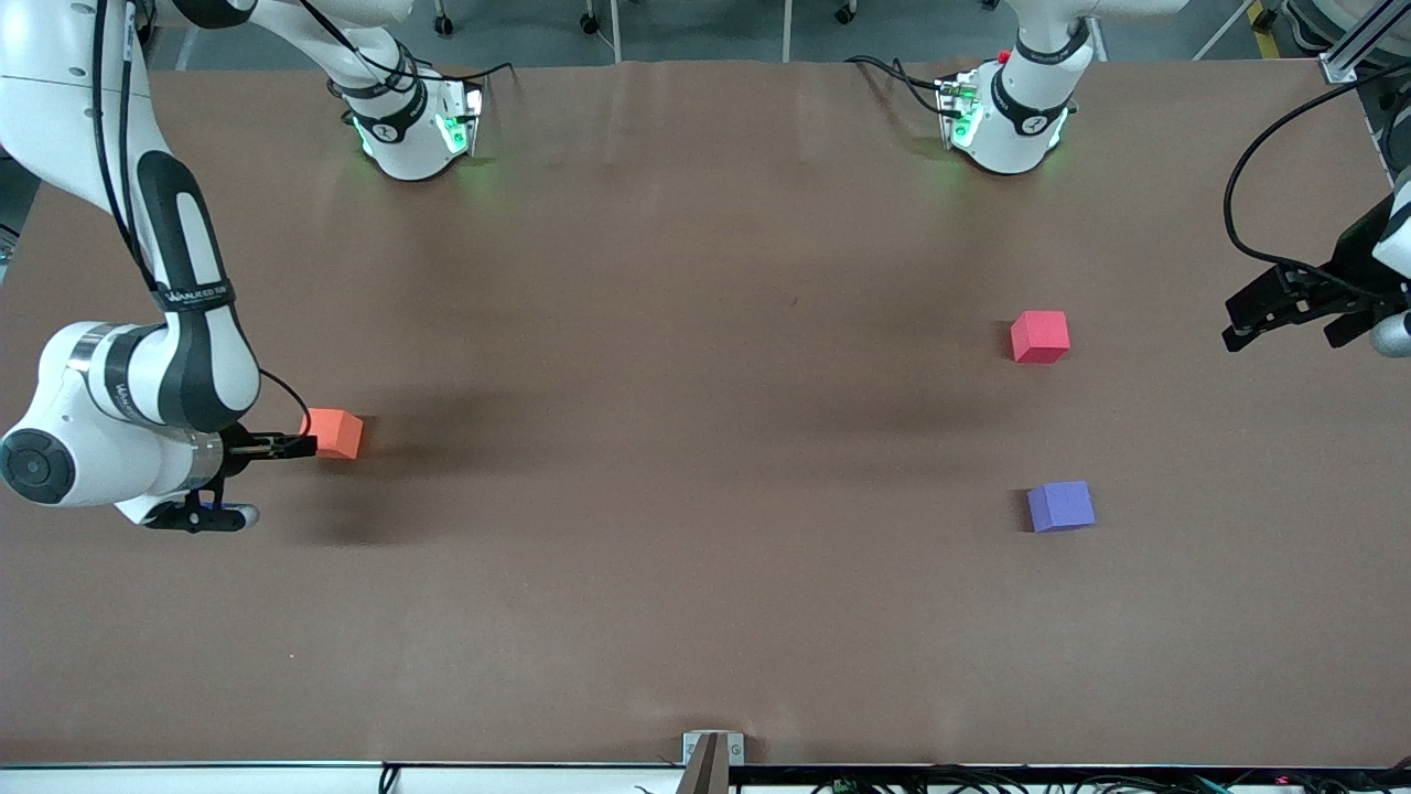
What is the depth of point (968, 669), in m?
0.989
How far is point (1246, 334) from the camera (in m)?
0.626
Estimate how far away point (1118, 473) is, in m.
1.088
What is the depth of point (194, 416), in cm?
67.7
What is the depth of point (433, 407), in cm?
114.1
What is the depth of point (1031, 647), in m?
1.000
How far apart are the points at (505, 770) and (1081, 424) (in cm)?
96.9
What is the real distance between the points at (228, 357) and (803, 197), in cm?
90.0
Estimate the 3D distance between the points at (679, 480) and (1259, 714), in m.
0.839
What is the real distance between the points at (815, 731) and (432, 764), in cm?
51.0
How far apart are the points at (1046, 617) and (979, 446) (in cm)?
25.6
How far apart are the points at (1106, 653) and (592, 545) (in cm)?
73.0
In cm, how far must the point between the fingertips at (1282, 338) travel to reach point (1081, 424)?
47.5
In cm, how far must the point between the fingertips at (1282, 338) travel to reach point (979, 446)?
48.0
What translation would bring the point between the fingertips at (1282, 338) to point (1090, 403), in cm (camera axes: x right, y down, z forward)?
8.2, 6.2, 47.9
